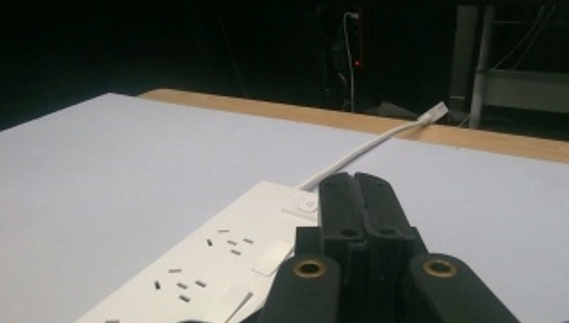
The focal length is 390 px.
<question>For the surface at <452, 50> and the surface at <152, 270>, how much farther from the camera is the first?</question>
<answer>158.1 centimeters</answer>
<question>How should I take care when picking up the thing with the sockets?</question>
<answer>Hold its casing, not the cable.</answer>
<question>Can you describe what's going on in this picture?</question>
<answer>A white power strip lies on a table with a pale covering, and its cable stretches away toward the far wooden edge. The closed black jaws of a gripper reach in from the bottom. The background is mostly dark, with a few cables and some grey framework.</answer>
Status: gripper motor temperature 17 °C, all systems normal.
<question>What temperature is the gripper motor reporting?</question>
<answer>The gripper motor is reporting 17 °C.</answer>
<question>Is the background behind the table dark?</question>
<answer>Yes, the area behind the table is mostly very dark.</answer>
